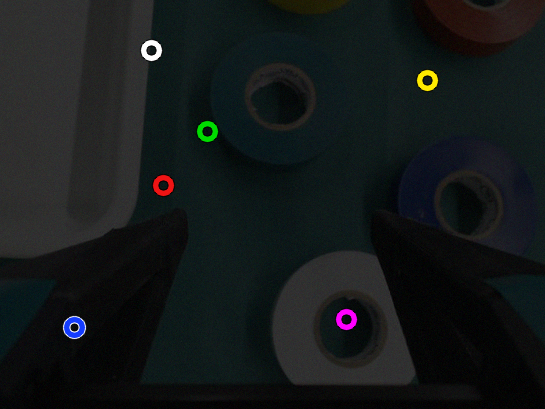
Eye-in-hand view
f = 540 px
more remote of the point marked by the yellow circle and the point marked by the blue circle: point marked by the yellow circle
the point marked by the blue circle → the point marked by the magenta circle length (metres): 0.206
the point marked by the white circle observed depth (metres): 0.296
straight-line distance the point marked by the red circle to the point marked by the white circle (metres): 0.075
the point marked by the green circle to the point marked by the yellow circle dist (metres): 0.129
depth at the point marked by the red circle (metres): 0.284
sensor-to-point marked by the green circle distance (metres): 0.291
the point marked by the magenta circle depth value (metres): 0.281
